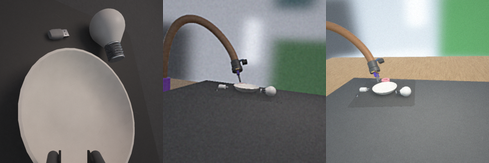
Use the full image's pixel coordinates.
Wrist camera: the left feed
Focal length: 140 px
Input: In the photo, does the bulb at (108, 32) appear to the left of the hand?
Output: no
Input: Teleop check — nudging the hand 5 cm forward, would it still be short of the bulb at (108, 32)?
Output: yes
